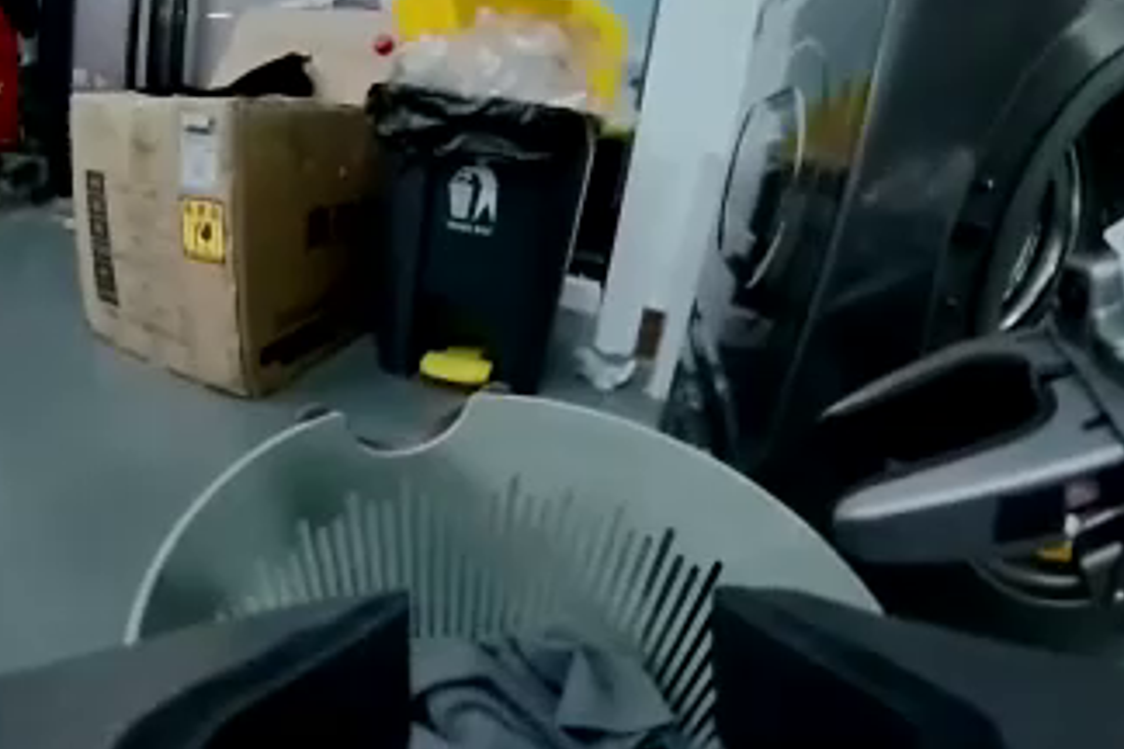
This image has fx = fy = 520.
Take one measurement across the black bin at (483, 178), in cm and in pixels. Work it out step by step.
Physical size: about 31.9 cm
Edge pixels: (385, 226), (566, 253)
Size in pixels = sqrt((566 - 385)^2 + (253 - 226)^2) = 183 px
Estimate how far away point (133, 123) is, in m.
0.662
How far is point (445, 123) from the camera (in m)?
0.759
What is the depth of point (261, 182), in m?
0.711
